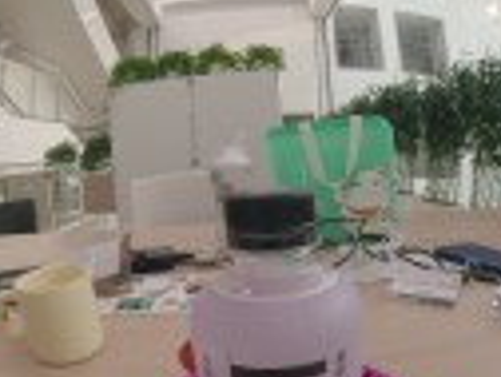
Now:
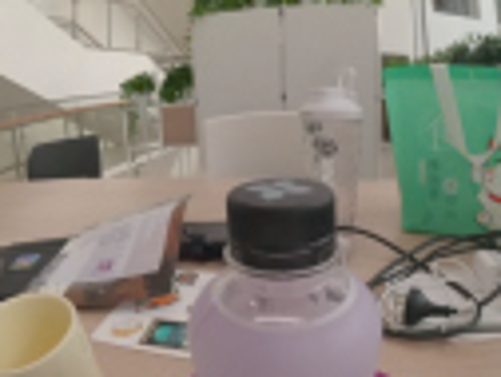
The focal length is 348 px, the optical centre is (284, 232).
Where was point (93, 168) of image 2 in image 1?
[31, 227]
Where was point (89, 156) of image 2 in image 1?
[27, 216]
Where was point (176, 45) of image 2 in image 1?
[93, 115]
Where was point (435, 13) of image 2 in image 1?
[339, 70]
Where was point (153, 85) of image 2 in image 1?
[73, 154]
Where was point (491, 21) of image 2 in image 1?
[394, 71]
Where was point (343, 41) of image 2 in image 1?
[248, 106]
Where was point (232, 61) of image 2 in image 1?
[147, 130]
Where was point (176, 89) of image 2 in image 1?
[96, 158]
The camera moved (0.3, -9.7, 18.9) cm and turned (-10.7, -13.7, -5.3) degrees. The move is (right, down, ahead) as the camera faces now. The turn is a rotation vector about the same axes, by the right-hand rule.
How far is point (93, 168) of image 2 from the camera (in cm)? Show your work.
Same point in image 1: (31, 227)
Lens distortion: too large to triangulate
Estimated depth ≈ 137.9 cm
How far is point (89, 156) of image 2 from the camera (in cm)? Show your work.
Same point in image 1: (27, 216)
Lens distortion: too large to triangulate
Estimated depth ≈ 137.9 cm
